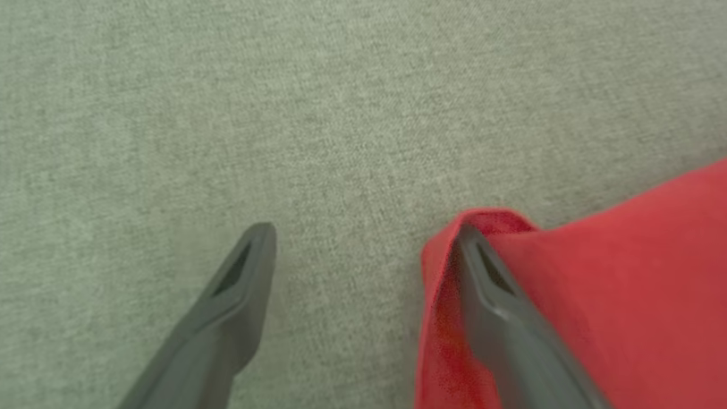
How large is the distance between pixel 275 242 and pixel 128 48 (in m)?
0.078

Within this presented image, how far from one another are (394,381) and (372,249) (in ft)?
0.106

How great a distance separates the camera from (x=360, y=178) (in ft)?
0.387

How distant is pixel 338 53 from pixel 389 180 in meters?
0.046

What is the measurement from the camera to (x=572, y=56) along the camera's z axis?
0.148 m

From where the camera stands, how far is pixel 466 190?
0.121m

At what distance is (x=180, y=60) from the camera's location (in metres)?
0.127

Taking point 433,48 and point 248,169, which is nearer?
point 248,169

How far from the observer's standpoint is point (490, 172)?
0.124 m

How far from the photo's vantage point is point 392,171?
0.120m

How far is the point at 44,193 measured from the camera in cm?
10.5

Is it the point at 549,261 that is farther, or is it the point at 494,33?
the point at 494,33

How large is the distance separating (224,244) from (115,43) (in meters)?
0.074

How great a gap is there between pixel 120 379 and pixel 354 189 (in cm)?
7.2

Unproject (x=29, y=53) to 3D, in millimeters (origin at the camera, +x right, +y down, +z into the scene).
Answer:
(-98, -45, 122)

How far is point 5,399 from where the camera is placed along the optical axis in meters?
0.086

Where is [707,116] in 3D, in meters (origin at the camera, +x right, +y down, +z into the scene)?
(0.115, -0.029, 0.146)

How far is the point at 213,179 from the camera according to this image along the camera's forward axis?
11.2 centimetres

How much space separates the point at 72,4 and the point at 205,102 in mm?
59

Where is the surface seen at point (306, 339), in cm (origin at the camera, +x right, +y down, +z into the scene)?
(-1.3, 3.2, 9.9)
